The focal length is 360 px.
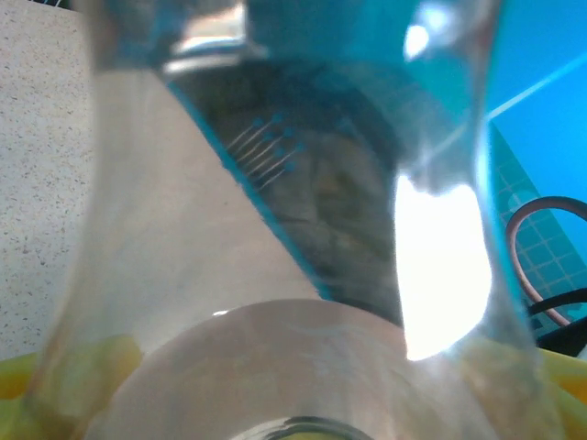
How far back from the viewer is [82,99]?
474 mm

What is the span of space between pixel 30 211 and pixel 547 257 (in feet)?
2.374

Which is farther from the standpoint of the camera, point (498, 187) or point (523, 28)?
point (498, 187)

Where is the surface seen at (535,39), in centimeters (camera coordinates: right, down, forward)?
(34.7, -25.8, 50.7)

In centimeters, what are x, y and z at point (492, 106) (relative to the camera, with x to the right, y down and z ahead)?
(30.9, -17.6, 55.1)

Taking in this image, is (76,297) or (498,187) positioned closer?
(76,297)

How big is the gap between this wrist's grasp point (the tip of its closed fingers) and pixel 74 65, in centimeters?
56.7

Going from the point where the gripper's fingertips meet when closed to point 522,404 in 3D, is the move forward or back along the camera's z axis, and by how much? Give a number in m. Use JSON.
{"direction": "back", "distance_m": 0.024}

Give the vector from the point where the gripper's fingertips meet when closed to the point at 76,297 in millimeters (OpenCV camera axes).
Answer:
(-208, 40, 245)

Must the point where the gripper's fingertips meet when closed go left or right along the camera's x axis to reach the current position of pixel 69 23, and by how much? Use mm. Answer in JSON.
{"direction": "left", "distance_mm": 339}

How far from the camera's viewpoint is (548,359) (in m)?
0.075

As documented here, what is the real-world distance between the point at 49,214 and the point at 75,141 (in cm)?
11.5

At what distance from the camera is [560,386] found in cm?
6.6

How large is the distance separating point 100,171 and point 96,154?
2.6 cm

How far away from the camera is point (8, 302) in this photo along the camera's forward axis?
0.296 m

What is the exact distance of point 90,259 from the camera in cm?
36.7

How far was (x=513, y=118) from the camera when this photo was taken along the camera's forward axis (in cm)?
54.6

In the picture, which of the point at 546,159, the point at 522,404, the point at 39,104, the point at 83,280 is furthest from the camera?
the point at 546,159

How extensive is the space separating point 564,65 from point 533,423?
615 mm

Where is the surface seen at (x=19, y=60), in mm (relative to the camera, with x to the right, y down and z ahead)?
(-332, -194, 429)

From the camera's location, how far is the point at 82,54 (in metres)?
0.519

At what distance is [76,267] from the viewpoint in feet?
1.163

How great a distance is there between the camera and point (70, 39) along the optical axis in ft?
1.688

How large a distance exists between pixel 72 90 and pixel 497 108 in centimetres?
61.6

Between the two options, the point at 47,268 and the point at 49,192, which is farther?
the point at 49,192

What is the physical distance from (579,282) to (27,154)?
31.32 inches

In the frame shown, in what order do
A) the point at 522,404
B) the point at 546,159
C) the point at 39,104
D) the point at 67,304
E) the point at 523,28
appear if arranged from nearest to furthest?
the point at 522,404 < the point at 67,304 < the point at 39,104 < the point at 523,28 < the point at 546,159
